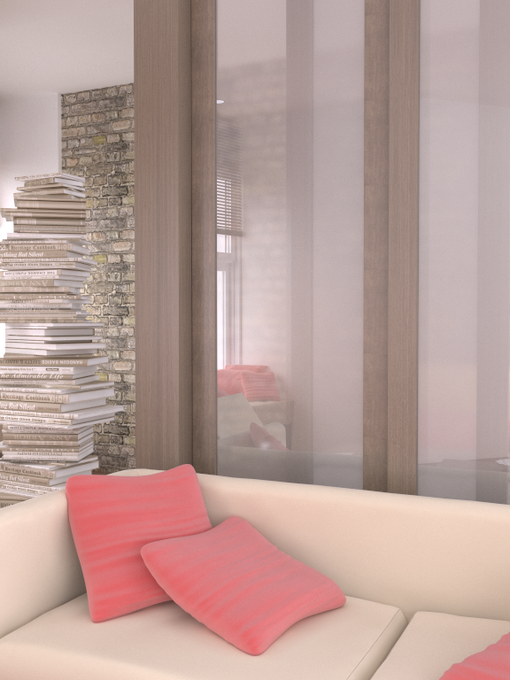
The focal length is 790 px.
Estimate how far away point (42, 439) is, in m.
4.169
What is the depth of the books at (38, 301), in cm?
421.1
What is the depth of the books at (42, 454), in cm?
418.4
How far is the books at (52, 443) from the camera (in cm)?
420.0
